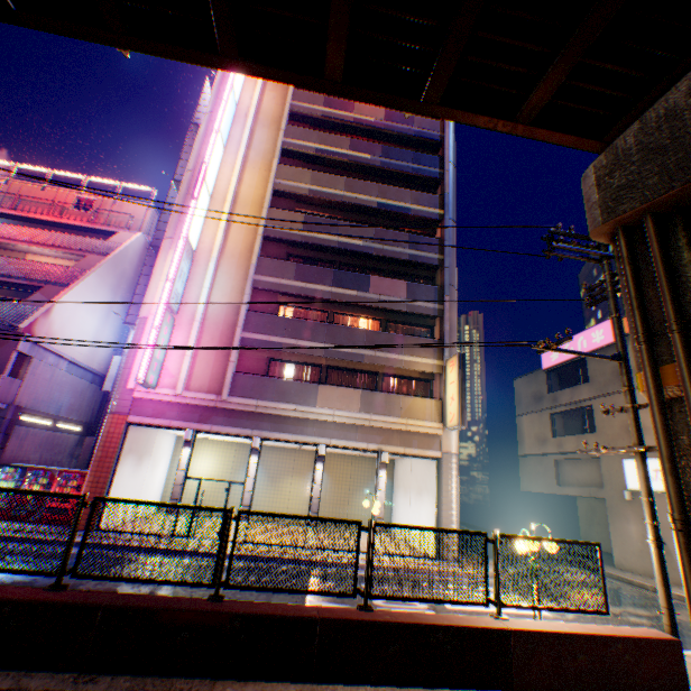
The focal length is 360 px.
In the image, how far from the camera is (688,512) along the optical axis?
16.9ft

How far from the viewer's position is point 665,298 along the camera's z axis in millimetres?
5523

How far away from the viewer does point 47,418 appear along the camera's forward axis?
1729 centimetres

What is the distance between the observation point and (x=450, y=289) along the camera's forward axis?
65.5ft

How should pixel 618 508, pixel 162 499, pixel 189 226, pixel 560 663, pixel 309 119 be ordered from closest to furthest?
pixel 560 663 → pixel 189 226 → pixel 618 508 → pixel 162 499 → pixel 309 119

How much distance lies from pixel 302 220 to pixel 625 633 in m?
19.3

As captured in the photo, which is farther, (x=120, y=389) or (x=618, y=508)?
(x=618, y=508)

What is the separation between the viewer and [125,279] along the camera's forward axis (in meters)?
22.5

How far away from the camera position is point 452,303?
1977 centimetres

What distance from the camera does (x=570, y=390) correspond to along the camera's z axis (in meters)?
23.1

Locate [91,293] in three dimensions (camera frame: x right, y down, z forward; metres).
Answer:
(-13.68, -2.80, 19.27)

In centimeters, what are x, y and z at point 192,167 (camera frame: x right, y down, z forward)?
(-857, -995, 2001)

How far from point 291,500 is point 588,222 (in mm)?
20894

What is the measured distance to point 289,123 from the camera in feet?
77.3

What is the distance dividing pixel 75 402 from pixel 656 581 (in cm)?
2399

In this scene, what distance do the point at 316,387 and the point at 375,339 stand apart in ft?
12.6

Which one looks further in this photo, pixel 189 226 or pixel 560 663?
pixel 189 226

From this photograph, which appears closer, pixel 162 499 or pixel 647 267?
pixel 647 267

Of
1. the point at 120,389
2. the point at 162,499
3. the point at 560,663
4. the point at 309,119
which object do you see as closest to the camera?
the point at 560,663

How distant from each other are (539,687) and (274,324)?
14996 millimetres

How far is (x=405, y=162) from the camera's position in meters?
22.3

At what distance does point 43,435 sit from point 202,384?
27.7 ft

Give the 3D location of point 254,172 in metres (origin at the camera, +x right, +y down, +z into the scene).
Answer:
(-5.24, -9.92, 20.49)
